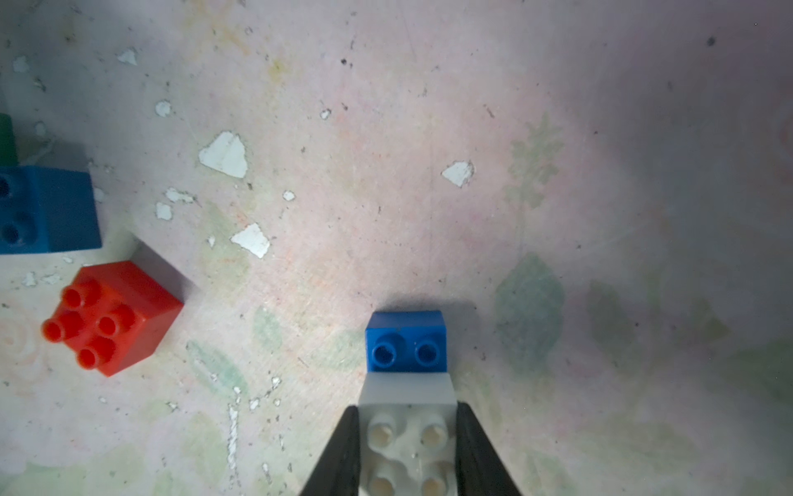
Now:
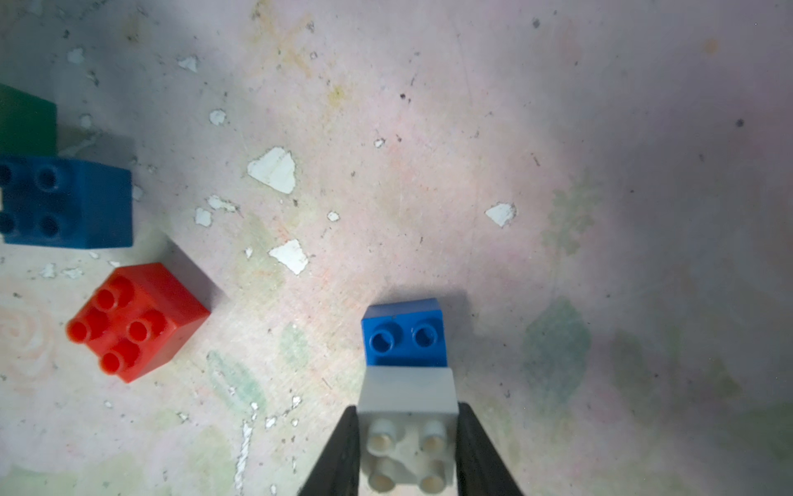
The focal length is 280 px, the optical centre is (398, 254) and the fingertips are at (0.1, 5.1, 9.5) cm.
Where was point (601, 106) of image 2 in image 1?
[556, 43]
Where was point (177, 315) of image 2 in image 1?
[147, 308]
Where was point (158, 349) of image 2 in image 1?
[132, 342]
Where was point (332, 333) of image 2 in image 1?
[302, 312]
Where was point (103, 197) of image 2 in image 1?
[62, 201]
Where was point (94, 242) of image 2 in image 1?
[59, 245]
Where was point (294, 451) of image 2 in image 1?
[280, 430]
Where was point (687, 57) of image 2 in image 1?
out of view
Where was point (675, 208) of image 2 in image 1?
[646, 145]
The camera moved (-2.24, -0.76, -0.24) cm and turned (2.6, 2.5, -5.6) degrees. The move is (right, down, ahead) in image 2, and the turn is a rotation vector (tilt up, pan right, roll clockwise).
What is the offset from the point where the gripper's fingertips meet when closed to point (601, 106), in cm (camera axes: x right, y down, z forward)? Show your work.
Same point in image 1: (556, 43)
Lens distortion: small
With the camera's turn undone = (556, 43) rotated by (-2.6, -2.5, 5.6) degrees = (554, 82)
Parallax in x = 554 - 601 = -47 px
Pixels from centre = 554 - 398 = 156 px
Depth = (focal length * move right - pixels from centre * move ahead) / parallax = (280 * (-2.24) - 156 * (-0.24)) / (-47) = (-627.2 - (-37.44)) / (-47) = -589.76 / (-47) = 12.5 cm
Right of the camera: about 9.0 cm
Down from the camera: about -6.2 cm
Offset = (right, down, depth) - fingertips = (9.0, -6.2, 12.5) - (0.1, 5.1, 9.5) = (8.9, -11.3, 3.0) cm
If I closed now, would that point be between the fingertips? no
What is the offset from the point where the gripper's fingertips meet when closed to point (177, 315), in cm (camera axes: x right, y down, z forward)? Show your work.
Same point in image 1: (147, 308)
Lens distortion: small
With the camera's turn undone = (147, 308) rotated by (-2.6, -2.5, 5.6) degrees = (117, 297)
Parallax in x = 117 - 177 = -60 px
Pixels from centre = 117 - 398 = -281 px
Depth = (focal length * move right - pixels from centre * move ahead) / parallax = (280 * (-2.24) - (-281) * (-0.24)) / (-60) = (-627.2 - 67.44) / (-60) = -694.64 / (-60) = 11.6 cm
Right of the camera = (x - centre x) * depth / focal length = (177 - 398) * 11.6 / 280 = -9.2 cm
Down from the camera = (y - centre y) * depth / focal length = (315 - 254) * 11.6 / 280 = 2.5 cm
Offset = (right, down, depth) - fingertips = (-9.2, 2.5, 11.6) - (0.1, 5.1, 9.5) = (-9.3, -2.6, 2.1) cm
If I closed now, would that point be between the fingertips? no
